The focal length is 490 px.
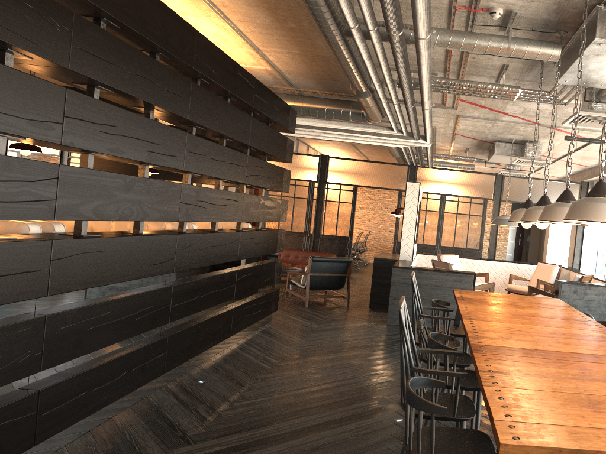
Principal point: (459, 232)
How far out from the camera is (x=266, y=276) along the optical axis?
5831 millimetres

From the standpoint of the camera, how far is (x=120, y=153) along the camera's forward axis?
2956 millimetres

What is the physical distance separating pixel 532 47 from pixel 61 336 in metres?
3.52

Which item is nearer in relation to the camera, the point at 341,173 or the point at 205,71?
the point at 205,71

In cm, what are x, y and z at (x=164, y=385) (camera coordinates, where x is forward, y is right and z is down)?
(385, -230, 120)

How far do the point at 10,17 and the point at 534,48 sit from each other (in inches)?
120

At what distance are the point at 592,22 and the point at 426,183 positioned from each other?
7.72 m

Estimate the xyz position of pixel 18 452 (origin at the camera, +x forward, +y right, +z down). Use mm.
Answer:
(2415, -2157, 1083)

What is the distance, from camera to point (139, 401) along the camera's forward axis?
351 centimetres

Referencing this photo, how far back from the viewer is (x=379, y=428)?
3.45 metres

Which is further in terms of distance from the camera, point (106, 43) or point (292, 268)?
point (292, 268)

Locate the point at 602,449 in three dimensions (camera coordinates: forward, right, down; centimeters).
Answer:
(161, 47, 71)

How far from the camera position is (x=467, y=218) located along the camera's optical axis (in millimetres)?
12182

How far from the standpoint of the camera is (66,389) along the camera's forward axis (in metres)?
2.70

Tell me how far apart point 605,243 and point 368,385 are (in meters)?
8.23

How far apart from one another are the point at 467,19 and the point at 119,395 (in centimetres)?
362

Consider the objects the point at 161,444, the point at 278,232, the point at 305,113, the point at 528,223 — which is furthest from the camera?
the point at 305,113

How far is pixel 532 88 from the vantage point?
5.56 m

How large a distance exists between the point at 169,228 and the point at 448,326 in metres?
2.63

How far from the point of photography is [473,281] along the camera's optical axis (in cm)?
694

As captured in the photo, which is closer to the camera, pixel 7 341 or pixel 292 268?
pixel 7 341

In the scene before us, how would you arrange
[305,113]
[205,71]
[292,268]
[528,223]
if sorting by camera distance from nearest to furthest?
[205,71] → [528,223] → [305,113] → [292,268]

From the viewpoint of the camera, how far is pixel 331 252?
12.0 meters
